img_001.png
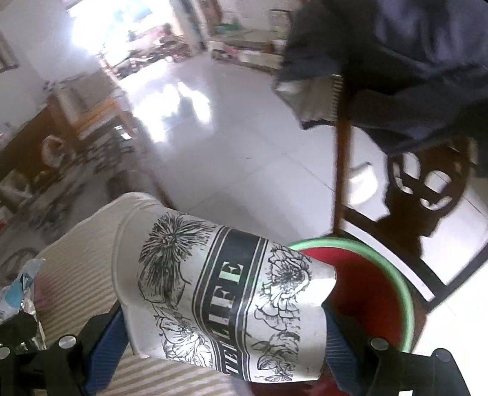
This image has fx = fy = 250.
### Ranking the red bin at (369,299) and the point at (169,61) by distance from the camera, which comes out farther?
point at (169,61)

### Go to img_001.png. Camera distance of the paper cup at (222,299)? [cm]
8.4

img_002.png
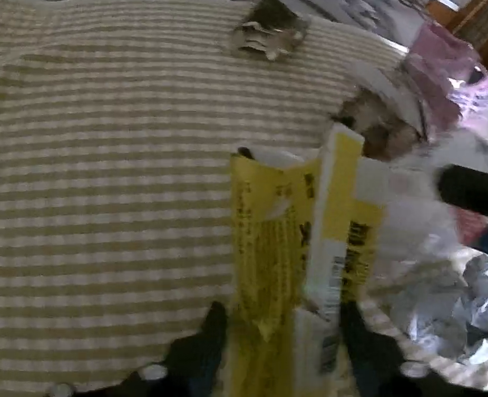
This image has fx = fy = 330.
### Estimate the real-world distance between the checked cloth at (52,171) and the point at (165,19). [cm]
15.2

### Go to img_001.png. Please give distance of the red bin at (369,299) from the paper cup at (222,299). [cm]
32.3

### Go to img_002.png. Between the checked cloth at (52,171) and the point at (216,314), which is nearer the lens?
point at (216,314)

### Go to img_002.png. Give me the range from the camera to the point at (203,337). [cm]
9.4

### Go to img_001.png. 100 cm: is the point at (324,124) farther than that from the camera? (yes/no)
No.

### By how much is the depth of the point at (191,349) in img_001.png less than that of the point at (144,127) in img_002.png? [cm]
9.5

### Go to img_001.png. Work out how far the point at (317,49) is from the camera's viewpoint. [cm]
35.1

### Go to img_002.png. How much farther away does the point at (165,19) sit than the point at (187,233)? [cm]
6.6

